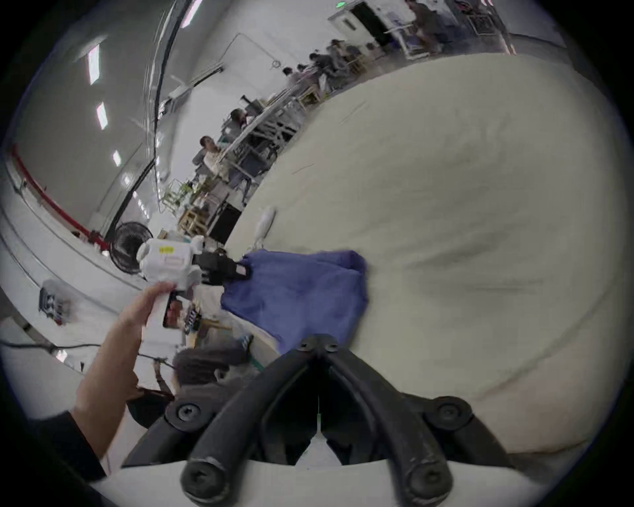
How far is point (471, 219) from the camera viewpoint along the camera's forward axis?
0.211 meters

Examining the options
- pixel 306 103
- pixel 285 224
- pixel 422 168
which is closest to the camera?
pixel 422 168

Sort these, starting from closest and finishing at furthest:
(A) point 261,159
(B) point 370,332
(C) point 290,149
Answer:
1. (B) point 370,332
2. (C) point 290,149
3. (A) point 261,159

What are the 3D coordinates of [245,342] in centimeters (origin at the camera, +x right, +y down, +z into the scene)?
(-47.8, 59.1, 110.3)

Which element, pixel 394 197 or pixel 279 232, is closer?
pixel 394 197

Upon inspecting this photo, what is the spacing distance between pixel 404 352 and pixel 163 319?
0.368m

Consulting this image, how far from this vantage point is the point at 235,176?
7.578 feet

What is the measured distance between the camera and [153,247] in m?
0.254

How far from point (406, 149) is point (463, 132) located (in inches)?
5.74

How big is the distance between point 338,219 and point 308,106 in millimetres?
5591

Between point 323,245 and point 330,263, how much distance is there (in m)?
0.091

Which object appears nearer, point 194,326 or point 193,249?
point 193,249

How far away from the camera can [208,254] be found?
1.043 ft

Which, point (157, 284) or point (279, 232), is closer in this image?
point (157, 284)

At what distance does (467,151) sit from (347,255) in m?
0.317

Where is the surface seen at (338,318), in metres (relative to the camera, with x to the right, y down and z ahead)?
(0.032, 0.094, 0.259)

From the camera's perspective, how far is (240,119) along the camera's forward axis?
2.190 metres

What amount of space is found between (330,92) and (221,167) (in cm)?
341.8

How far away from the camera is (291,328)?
280 millimetres

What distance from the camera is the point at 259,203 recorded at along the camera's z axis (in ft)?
2.555

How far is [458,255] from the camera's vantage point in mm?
208

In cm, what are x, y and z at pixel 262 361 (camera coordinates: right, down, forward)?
(-33.6, 66.3, 100.4)

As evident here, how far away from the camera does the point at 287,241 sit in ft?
1.598
